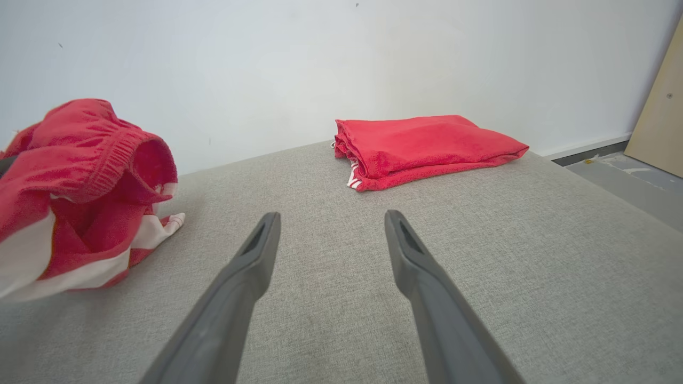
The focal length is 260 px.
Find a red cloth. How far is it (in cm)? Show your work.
Location: (399, 151)
Edges: (336, 156), (528, 148)
Apparent size = √((528 − 336)² + (156 − 148)²) = 192 px
Physical size ≈ 23.3 cm
Distance from the camera = focal length × physical size / apparent size = 260 × 23.3 / 192 = 31.6 cm
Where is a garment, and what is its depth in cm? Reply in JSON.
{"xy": [91, 175], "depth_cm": 16.5}
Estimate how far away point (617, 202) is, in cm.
23.0
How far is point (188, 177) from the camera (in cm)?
41.1
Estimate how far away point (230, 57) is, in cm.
51.8
